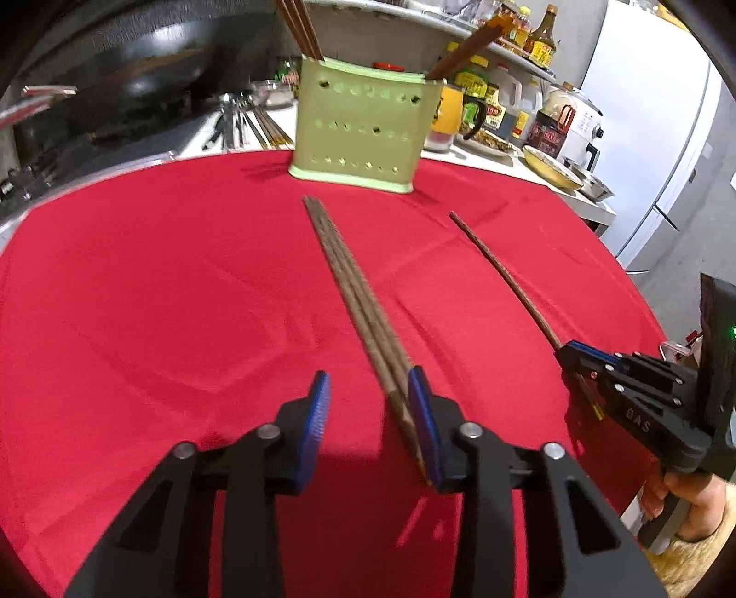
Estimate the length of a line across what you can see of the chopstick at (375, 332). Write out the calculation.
Physical size ≈ 2.0 cm
Opposite edges: (361, 339), (390, 326)
Size in the image = √((390 − 361)² + (339 − 326)²) = 32 px
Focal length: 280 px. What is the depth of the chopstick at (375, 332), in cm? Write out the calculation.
Depth = focal length × physical size / size in the image = 280 × 2.0 / 32 = 17.5 cm
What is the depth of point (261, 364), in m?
0.147
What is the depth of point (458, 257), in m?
0.242
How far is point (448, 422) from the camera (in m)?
0.082
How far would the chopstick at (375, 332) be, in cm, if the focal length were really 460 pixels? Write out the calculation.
Depth = focal length × physical size / size in the image = 460 × 2.0 / 32 = 28.8 cm
